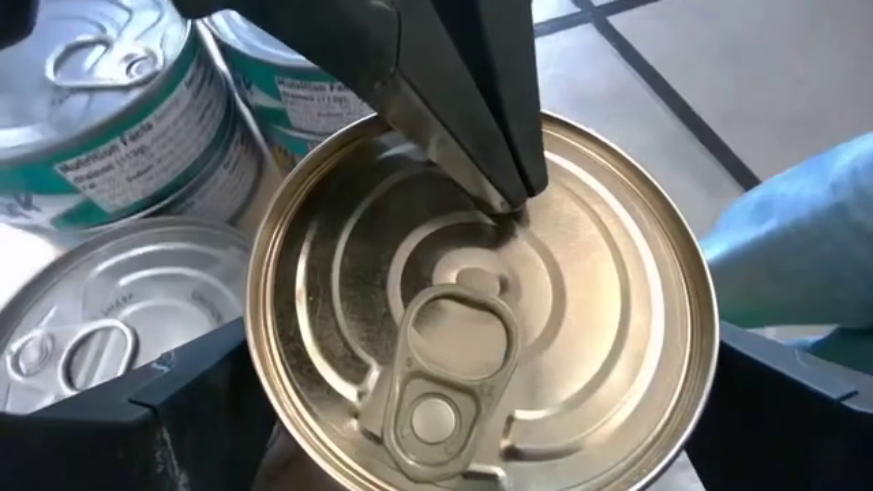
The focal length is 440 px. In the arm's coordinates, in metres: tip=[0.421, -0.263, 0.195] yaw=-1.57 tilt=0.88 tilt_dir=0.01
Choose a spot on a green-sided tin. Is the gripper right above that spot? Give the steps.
Green-sided tin: pixel (116, 115)
Going straight down, the gripper lands at: (478, 321)
Gap right in the image ≈ -0.092 m
Gap up in the image ≈ 0.045 m
Image right, in the arm's axes = (cos(yaw), sin(yaw)) = (cos(-1.57), sin(-1.57)) = (0.001, -1.000)
Image up, in the arm's axes = (-sin(yaw), cos(yaw)) = (1.000, 0.001)
Move = gap right · image right + gap up · image up = -0.092 · (0.001, -1.000) + 0.045 · (1.000, 0.001) = (0.045, 0.092) m
Goal = tip + move = (0.421, -0.263) + (0.045, 0.092) = (0.466, -0.171) m
Length of the move = √(0.045² + 0.092²) = 0.102 m
Lined up (within 0.02 m)? 0.102 ≥ 0.02, so no
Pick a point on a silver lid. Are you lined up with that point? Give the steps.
Silver lid: pixel (101, 47)
Going straight down, the gripper lands at: (478, 321)
Gap right in the image ≈ -0.104 m
Gap up in the image ≈ 0.070 m
Image right, in the arm's axes = (cos(yaw), sin(yaw)) = (cos(-1.57), sin(-1.57)) = (0.001, -1.000)
Image up, in the arm's axes = (-sin(yaw), cos(yaw)) = (1.000, 0.001)
Move = gap right · image right + gap up · image up = -0.104 · (0.001, -1.000) + 0.070 · (1.000, 0.001) = (0.070, 0.104) m
Goal = tip + move = (0.421, -0.263) + (0.070, 0.104) = (0.491, -0.159) m
Length of the move = √(0.070² + 0.104²) = 0.125 m
Lined up (within 0.02 m)? 0.125 ≥ 0.02, so no
